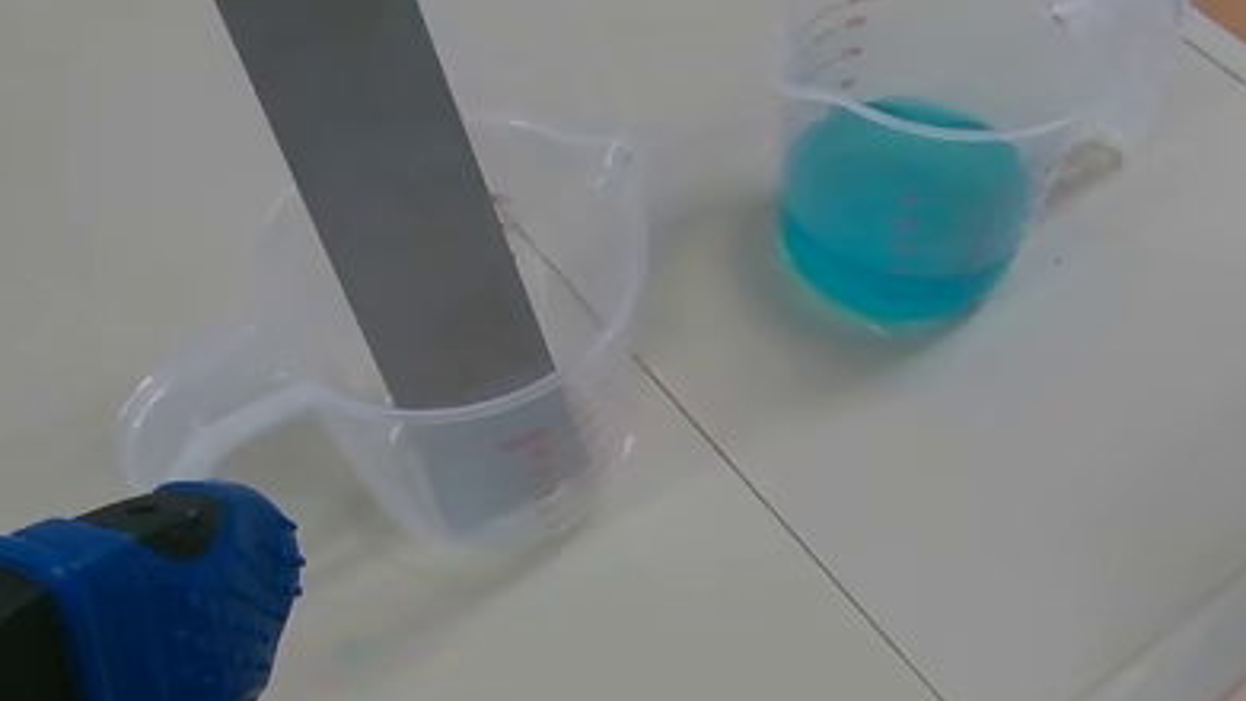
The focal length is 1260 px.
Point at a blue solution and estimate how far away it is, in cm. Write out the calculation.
Location: (900, 221)
Opposite edges: (782, 199), (1016, 246)
Apparent span = √((1016 − 782)² + (246 − 199)²) = 239 px
Real span ≈ 7.2 cm
Distance = focal length × real span / apparent span = 1260 × 7.2 / 239 = 38.0 cm
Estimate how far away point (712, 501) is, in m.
0.356
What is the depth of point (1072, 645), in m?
0.336
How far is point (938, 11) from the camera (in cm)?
38.1
